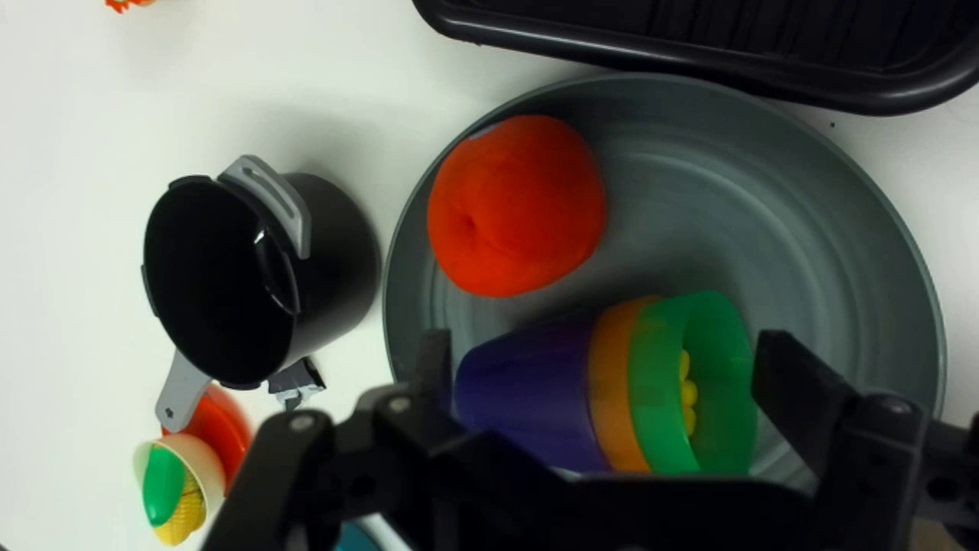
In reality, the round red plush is 78 mm wide.
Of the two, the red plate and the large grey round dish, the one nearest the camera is the large grey round dish.
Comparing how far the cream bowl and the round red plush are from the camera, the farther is the cream bowl.
